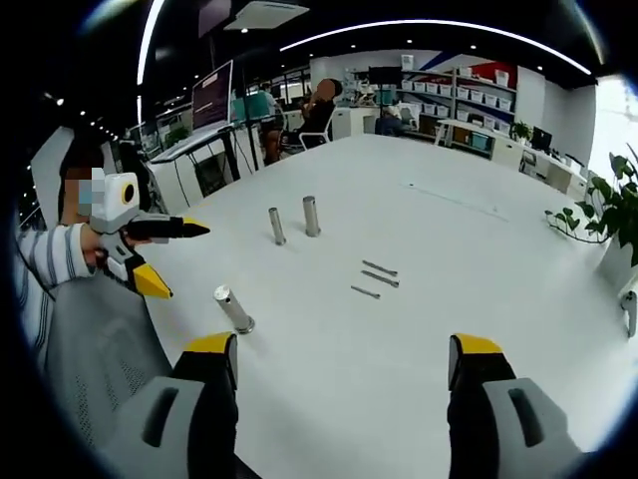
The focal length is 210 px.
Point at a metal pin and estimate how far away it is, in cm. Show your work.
Location: (313, 230)
Opposite edges: (309, 195), (314, 236)
Size in the image = sqrt((314 - 309)**2 + (236 - 195)**2) = 41 px
Physical size ~ 6.8 cm
Depth = focal length * physical size / size in the image = 210 * 6.8 / 41 = 34.8 cm
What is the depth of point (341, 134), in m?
3.259
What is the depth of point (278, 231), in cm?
32.0
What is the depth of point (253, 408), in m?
0.145
